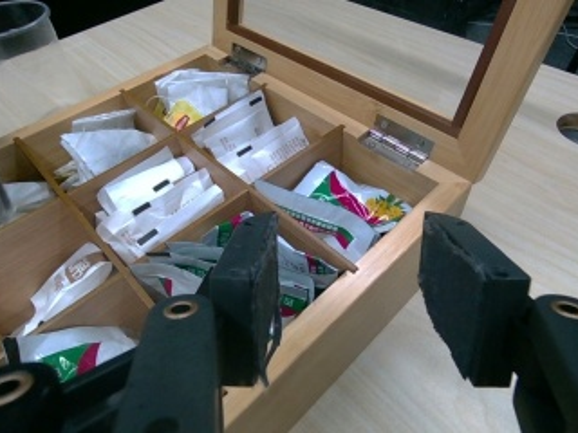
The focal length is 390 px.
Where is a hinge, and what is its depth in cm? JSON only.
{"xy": [391, 139], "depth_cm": 22.1}
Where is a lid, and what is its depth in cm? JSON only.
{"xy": [327, 42], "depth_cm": 24.9}
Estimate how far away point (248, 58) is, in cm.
28.0
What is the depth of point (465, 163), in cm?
19.9
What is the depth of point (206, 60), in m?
0.30
